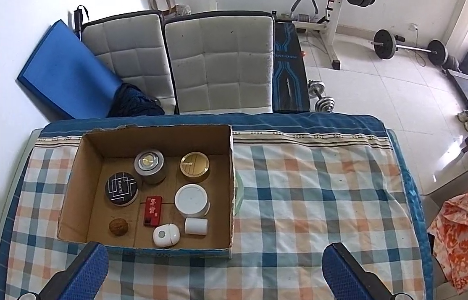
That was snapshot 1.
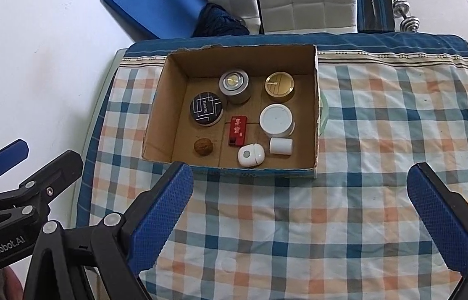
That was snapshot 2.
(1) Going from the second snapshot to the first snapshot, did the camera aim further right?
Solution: Yes.
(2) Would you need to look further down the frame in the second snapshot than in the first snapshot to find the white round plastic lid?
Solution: No.
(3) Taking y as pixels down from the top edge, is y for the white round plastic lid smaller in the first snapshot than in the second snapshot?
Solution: No.
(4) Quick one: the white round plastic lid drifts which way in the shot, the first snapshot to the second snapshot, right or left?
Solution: Right.
